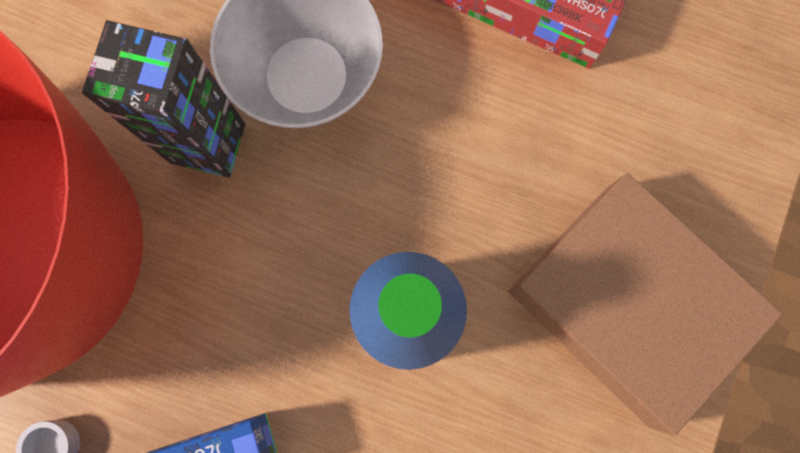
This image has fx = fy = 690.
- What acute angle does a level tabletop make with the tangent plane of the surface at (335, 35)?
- 58°
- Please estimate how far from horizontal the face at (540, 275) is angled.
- 1°
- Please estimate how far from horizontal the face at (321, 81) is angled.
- 0°
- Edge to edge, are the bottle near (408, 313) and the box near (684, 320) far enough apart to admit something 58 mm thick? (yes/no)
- No
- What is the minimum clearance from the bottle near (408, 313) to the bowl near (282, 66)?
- 100 mm
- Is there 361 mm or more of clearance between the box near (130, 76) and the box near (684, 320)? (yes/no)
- No
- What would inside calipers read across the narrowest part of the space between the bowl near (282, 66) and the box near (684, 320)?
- 154 mm
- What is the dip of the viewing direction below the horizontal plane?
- 80°
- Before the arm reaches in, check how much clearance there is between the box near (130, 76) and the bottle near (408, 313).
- 126 mm
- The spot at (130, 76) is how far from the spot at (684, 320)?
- 349 mm
